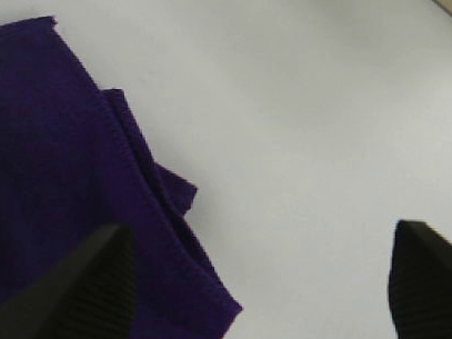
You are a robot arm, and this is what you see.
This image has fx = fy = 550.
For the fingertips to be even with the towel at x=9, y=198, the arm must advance 8 cm.
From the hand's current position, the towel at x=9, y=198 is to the left.
